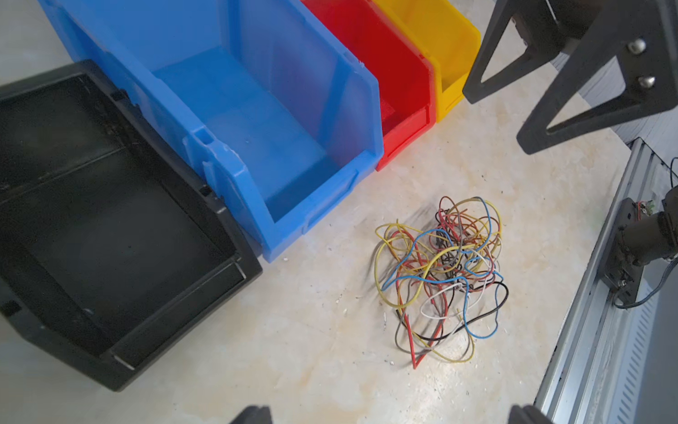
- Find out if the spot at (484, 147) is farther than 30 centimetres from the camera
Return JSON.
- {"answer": true}
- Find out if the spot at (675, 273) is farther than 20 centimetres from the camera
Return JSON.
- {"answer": true}
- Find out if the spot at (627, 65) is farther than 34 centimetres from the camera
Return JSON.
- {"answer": false}
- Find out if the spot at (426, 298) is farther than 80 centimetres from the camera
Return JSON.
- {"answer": false}
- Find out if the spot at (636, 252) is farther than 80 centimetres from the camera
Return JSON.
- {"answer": false}
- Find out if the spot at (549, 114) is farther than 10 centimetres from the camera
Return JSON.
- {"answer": true}
